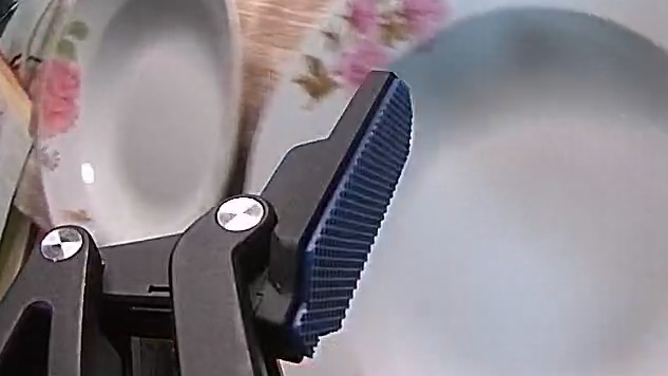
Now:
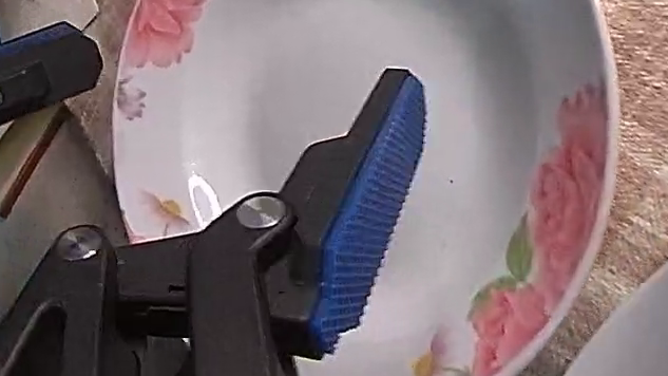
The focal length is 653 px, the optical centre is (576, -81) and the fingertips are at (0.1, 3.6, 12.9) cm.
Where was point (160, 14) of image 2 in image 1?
[57, 101]
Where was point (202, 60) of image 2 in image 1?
[86, 120]
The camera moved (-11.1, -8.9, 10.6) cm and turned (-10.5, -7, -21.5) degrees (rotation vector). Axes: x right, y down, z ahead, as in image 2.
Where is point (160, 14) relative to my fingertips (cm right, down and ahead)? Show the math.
Match in image 1: (57, 101)
Lens distortion: too large to triangulate
Depth by eye ≈ 19.4 cm
Right of the camera ≈ -14.6 cm
Down from the camera ≈ 3.3 cm
From the fingertips = (right, down, depth) − fingertips = (-14.6, 3.3, 19.4) − (0.1, 3.6, 12.9) = (-14.7, -0.3, 6.5) cm
Would the fingertips close on that exact spot? no
